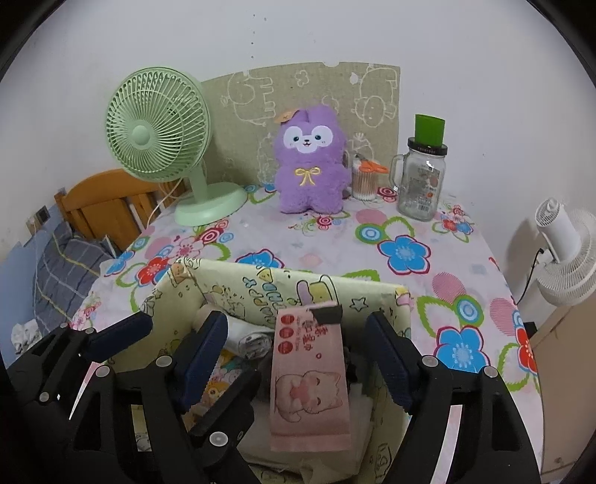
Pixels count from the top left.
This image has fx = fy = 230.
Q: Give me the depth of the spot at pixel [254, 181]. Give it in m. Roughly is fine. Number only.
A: 0.54
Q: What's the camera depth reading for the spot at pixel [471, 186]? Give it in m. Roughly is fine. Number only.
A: 0.42
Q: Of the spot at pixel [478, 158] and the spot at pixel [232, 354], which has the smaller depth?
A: spot at pixel [232, 354]
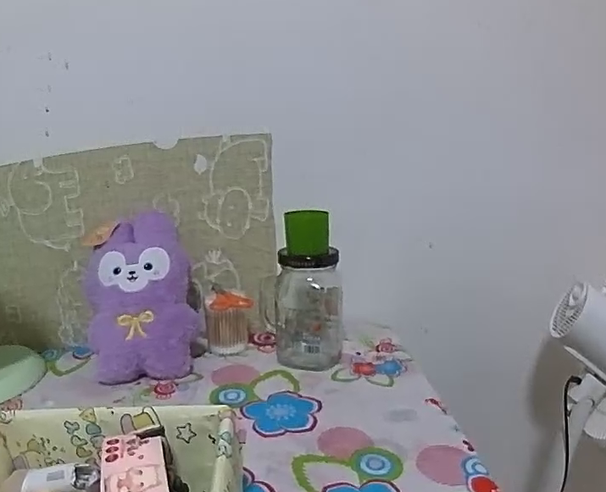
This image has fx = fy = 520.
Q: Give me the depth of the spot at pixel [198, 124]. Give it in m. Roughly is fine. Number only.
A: 0.68
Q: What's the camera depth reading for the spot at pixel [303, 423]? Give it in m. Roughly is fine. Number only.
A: 0.49
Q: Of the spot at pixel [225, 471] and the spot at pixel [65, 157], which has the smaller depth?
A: spot at pixel [225, 471]
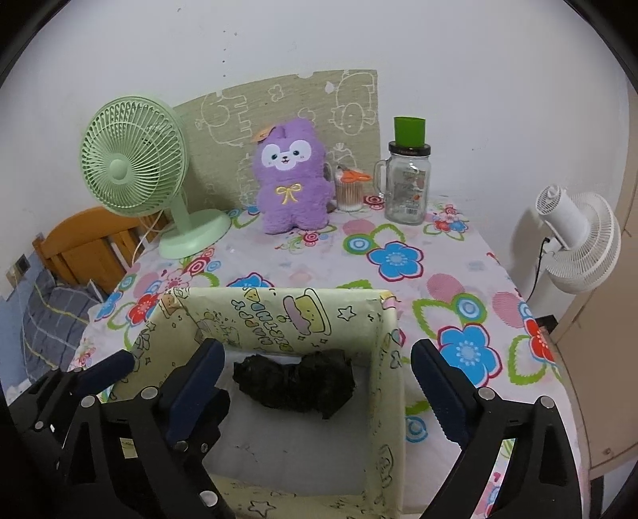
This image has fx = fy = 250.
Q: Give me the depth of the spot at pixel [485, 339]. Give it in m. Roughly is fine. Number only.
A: 0.22
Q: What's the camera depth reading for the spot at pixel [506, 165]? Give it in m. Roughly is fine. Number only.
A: 0.43
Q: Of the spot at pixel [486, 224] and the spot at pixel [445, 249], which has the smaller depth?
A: spot at pixel [445, 249]
